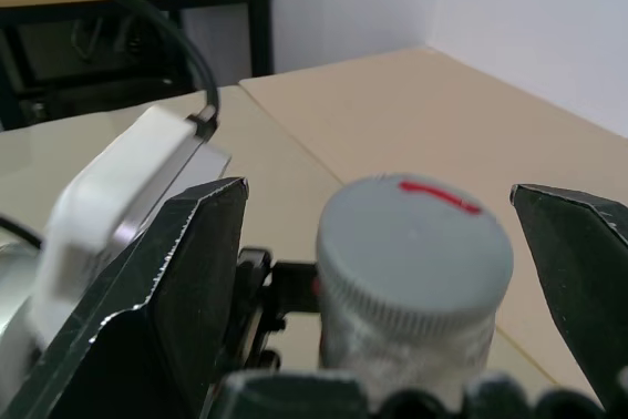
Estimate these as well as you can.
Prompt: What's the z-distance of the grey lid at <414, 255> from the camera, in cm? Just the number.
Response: 9.0

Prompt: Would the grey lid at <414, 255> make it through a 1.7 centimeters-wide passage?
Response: No

